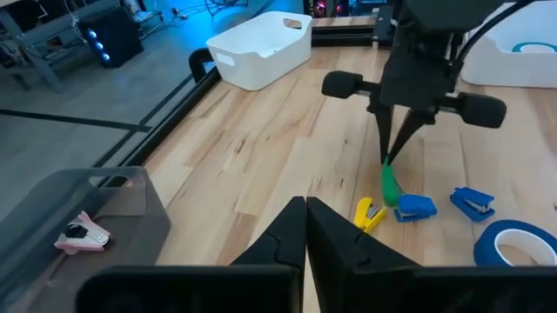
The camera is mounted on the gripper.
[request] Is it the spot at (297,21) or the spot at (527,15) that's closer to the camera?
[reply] the spot at (527,15)
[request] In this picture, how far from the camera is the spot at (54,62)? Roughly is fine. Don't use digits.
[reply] three hundred five centimetres
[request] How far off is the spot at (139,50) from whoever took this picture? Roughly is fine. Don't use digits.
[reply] three hundred thirty-one centimetres
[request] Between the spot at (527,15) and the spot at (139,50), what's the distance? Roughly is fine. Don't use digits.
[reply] three hundred sixty-seven centimetres
